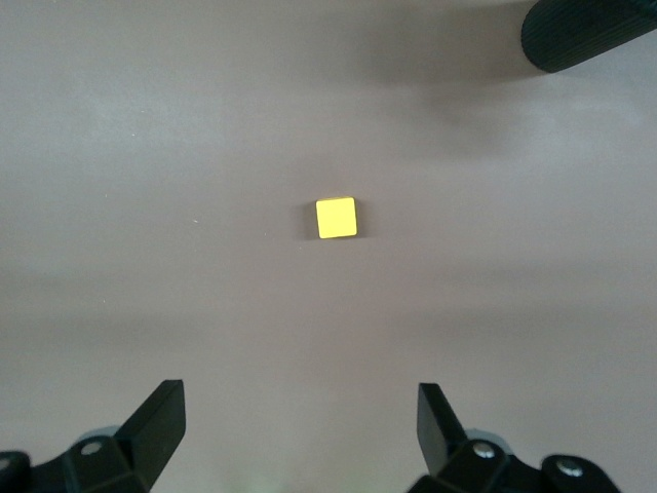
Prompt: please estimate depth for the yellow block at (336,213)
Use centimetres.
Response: 52.0 cm.

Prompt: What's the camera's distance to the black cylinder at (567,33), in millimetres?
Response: 431 mm.

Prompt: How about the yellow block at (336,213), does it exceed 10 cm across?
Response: No.

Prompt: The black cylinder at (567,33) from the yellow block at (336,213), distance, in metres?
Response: 0.328 m.

